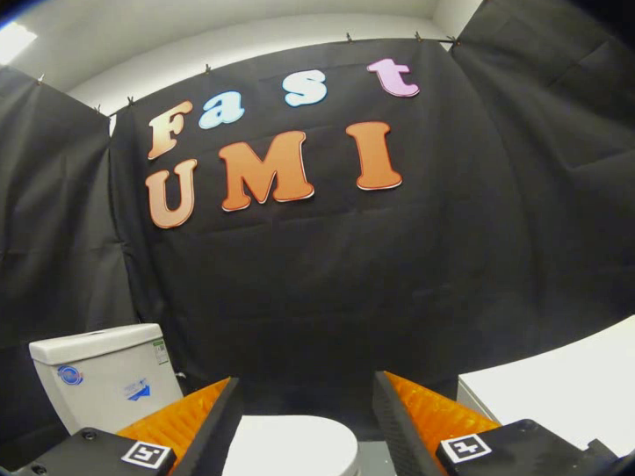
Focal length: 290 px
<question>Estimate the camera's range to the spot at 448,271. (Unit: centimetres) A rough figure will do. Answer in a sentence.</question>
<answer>Relative to the camera, the spot at 448,271 sits at a depth of 108 cm.</answer>
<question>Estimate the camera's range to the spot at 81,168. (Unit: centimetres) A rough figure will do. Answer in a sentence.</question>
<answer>Relative to the camera, the spot at 81,168 sits at a depth of 127 cm.</answer>
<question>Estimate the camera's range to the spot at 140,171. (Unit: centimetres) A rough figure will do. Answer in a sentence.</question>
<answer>Relative to the camera, the spot at 140,171 sits at a depth of 146 cm.</answer>
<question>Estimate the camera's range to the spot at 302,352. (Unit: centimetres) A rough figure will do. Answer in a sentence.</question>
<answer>Relative to the camera, the spot at 302,352 sits at a depth of 117 cm.</answer>
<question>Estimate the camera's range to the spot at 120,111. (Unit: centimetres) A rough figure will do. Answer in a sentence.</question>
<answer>Relative to the camera, the spot at 120,111 sits at a depth of 154 cm.</answer>
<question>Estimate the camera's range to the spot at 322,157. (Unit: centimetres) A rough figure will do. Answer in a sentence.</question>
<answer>Relative to the camera, the spot at 322,157 sits at a depth of 121 cm.</answer>
